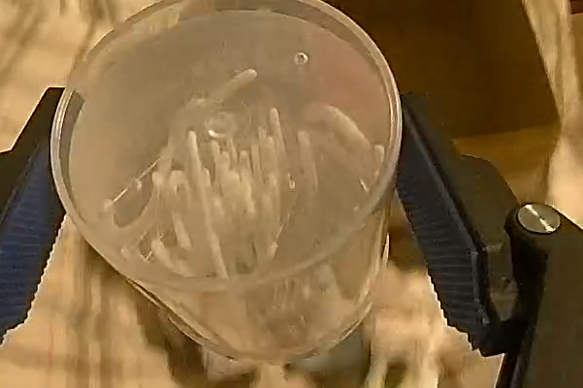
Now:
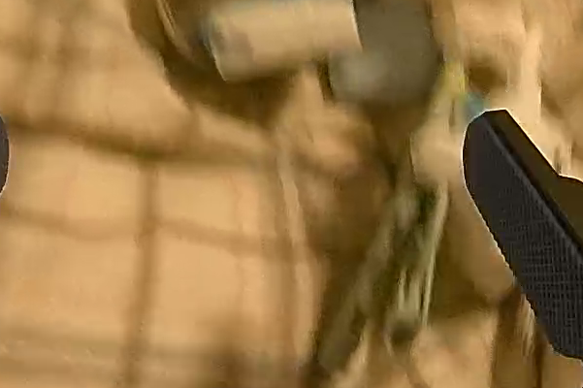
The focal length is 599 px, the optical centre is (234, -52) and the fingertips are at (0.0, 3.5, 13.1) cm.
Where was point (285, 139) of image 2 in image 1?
out of view
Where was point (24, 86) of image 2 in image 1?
out of view
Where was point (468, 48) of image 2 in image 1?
[386, 352]
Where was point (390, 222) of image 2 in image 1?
out of view
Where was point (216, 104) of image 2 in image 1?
out of view
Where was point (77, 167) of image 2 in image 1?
out of view
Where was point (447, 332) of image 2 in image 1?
out of view
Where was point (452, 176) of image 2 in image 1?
out of view
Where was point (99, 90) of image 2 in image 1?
out of view
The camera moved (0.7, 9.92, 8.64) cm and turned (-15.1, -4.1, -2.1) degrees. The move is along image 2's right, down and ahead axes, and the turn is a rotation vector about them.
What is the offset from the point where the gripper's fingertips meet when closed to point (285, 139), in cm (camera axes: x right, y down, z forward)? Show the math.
In image 1: out of view, so can't triangulate
Estimated depth ~ 22.3 cm
Right of the camera ~ 2.0 cm
Down from the camera ~ 7.4 cm
Offset = (right, down, depth) - fingertips = (2.0, 7.4, 22.3) - (0.0, 3.5, 13.1) = (2.0, 3.9, 9.2) cm
Between the fingers? no
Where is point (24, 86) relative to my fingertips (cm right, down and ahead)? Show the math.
In image 1: out of view, so can't triangulate
Estimated depth ~ 18.6 cm
Right of the camera ~ -6.9 cm
Down from the camera ~ 4.6 cm
Offset = (right, down, depth) - fingertips = (-6.9, 4.6, 18.6) - (0.0, 3.5, 13.1) = (-6.9, 1.1, 5.5) cm
Between the fingers? no
